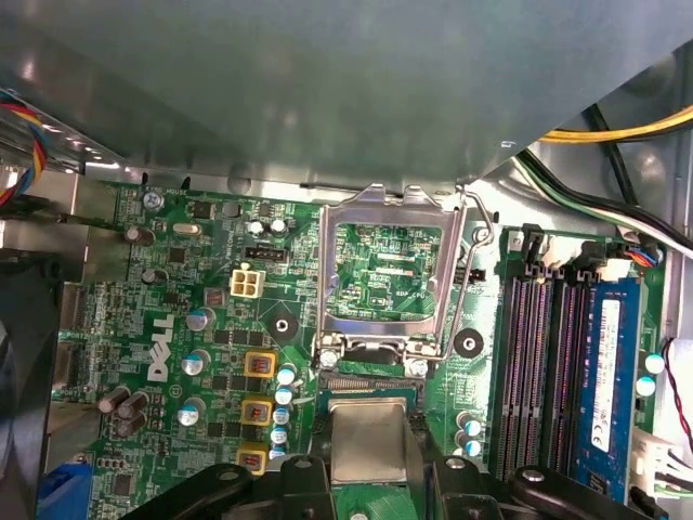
- Please determine whether point (478, 488) is closer to the camera than the green motherboard located at (185, 359). True or false?
- True.
- how far away is point (390, 297) from the camera in this shot
In centimetres, please.
- 17.0 cm.
- Point (573, 54) closer than 4 cm to the lens? True or false?
- False.
- Please report the distance between the lens and point (507, 290). In centimetres, please.
- 17.2 cm.
